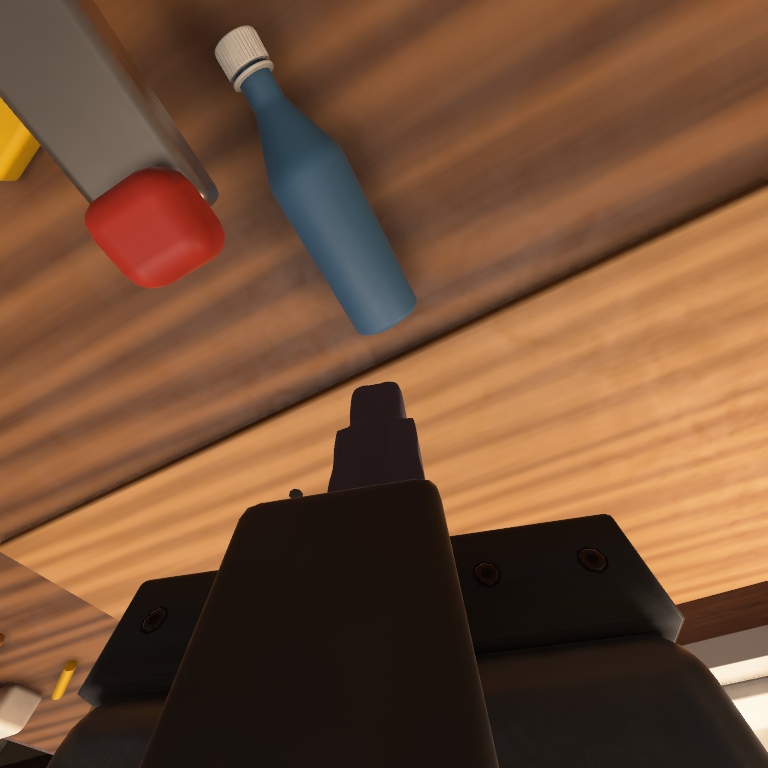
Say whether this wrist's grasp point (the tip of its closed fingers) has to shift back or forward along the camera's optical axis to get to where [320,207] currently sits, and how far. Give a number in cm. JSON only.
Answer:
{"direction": "forward", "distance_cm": 5.7}

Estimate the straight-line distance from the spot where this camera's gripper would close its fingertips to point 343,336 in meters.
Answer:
0.166

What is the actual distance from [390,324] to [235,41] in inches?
6.77

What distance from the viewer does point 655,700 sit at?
4.4 centimetres

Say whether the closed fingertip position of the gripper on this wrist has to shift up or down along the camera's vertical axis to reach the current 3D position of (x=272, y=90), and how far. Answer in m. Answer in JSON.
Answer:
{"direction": "up", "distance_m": 0.176}

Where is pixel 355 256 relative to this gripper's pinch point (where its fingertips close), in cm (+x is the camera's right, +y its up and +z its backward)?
(-1.7, 9.3, -7.2)

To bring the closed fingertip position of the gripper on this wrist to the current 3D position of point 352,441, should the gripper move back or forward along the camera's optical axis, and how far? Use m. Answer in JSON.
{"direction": "back", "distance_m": 0.040}

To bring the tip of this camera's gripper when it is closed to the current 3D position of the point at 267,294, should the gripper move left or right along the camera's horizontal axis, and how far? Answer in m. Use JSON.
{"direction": "left", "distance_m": 0.093}

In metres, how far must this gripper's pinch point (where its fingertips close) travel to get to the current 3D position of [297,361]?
0.184

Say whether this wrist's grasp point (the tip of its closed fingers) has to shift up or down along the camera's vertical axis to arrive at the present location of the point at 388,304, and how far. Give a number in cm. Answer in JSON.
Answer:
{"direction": "up", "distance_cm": 6.6}

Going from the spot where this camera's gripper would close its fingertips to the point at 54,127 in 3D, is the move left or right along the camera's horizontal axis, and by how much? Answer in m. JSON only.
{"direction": "left", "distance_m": 0.130}

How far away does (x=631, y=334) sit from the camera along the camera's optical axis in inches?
11.97

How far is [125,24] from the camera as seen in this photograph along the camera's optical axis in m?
0.210

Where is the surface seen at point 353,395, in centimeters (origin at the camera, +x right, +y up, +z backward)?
(-1.2, -0.5, -14.6)

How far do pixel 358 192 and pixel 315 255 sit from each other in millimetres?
47

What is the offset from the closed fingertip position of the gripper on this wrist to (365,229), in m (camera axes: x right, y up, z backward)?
(-0.010, 0.109, -0.070)

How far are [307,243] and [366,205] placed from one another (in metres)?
0.045

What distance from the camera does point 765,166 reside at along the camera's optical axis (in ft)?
0.841

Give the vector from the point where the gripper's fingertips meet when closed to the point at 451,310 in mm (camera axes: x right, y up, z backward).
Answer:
(58, 74, -145)

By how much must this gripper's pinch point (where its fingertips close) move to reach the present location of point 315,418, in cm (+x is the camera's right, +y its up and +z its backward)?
(-6.3, -2.1, -18.0)
